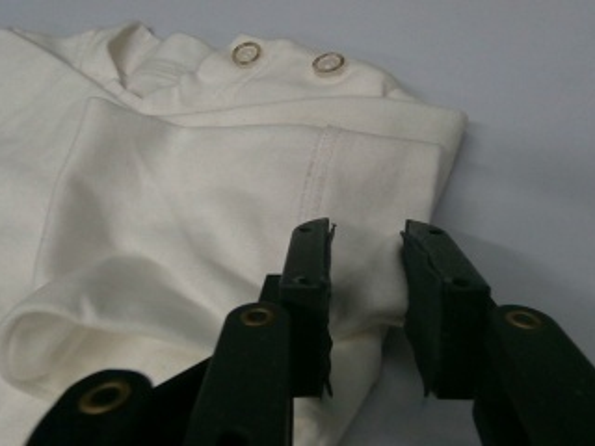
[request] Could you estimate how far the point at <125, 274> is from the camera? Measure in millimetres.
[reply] 117
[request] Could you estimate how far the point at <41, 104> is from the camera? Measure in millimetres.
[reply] 205
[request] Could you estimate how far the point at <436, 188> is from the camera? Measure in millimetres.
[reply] 105
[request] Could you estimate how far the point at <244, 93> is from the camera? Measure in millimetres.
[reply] 160
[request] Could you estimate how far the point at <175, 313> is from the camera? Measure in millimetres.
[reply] 104
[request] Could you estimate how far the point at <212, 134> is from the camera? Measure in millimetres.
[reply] 135
